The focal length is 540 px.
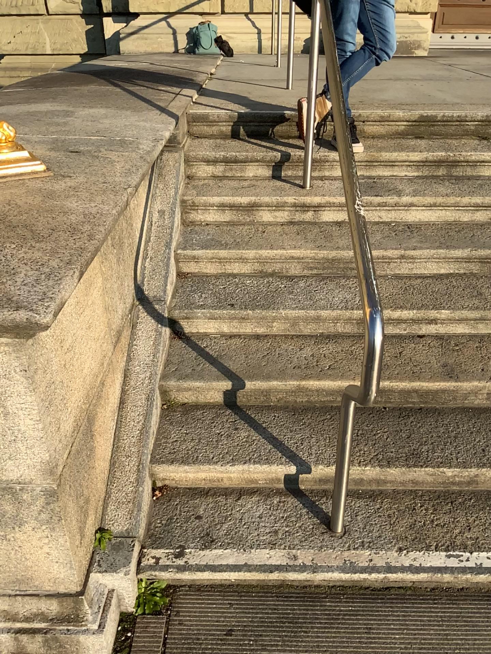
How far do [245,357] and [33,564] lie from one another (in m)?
1.06

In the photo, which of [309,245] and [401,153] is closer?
[309,245]

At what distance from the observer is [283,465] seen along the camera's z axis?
1.90 metres

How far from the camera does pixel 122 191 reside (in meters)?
1.61

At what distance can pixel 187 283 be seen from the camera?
7.77 ft

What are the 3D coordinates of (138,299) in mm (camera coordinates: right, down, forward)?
(-407, -80, 2074)

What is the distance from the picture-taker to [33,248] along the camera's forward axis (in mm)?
1188

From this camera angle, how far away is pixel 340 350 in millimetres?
2225

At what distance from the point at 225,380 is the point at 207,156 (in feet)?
4.78

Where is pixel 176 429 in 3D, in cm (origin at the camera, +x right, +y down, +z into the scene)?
(-25, 40, 197)

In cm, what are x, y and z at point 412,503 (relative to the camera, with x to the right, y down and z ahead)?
(58, 64, 188)

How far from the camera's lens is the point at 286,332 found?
7.39 feet

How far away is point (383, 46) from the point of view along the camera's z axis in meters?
2.53

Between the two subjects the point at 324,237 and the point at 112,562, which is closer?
the point at 112,562

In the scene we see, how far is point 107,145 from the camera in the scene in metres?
2.04

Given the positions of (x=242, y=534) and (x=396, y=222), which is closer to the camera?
(x=242, y=534)

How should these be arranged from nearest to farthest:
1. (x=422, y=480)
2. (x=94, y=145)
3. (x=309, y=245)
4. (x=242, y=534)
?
1. (x=242, y=534)
2. (x=422, y=480)
3. (x=94, y=145)
4. (x=309, y=245)

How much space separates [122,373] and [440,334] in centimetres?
128

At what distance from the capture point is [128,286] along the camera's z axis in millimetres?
1898

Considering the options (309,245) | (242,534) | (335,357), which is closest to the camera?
(242,534)

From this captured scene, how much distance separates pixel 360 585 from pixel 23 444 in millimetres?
1114

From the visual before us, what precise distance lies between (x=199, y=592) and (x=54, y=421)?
0.85 meters

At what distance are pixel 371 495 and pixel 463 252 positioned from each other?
3.95 ft
